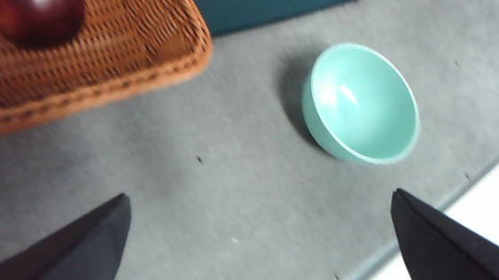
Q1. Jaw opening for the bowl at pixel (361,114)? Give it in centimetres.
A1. 11.9 cm

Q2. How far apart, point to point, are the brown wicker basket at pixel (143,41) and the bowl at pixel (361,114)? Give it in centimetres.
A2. 23.4 cm

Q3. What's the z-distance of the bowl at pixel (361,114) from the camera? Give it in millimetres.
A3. 433 mm

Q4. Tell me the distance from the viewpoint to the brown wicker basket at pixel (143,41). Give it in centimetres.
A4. 35.7 cm

